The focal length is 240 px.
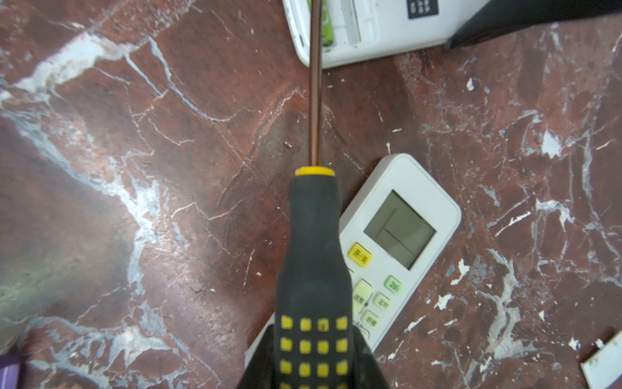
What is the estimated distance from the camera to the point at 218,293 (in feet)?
0.40

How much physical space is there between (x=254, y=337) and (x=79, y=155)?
0.11 metres

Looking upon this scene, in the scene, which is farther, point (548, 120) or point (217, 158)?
point (548, 120)

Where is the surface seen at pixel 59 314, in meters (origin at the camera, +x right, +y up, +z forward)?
(-0.111, -0.050, 0.104)

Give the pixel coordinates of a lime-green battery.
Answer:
(328, 24)

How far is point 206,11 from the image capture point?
0.350 feet

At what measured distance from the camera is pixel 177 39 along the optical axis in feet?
0.34

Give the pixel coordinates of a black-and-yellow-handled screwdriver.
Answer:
(314, 260)

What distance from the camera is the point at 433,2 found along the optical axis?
0.372 feet

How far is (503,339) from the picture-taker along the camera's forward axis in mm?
175

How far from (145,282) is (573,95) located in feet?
0.92

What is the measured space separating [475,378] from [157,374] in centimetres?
20.7

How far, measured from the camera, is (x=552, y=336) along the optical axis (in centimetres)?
18.8

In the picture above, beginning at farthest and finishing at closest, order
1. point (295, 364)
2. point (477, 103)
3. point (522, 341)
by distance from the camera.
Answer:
point (522, 341)
point (477, 103)
point (295, 364)

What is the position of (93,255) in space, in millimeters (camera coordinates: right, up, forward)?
(-96, -25, 105)

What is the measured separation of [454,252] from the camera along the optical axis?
6.11 inches

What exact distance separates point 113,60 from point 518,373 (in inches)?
12.31

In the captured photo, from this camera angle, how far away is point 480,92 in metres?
0.15

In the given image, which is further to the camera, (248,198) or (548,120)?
(548,120)
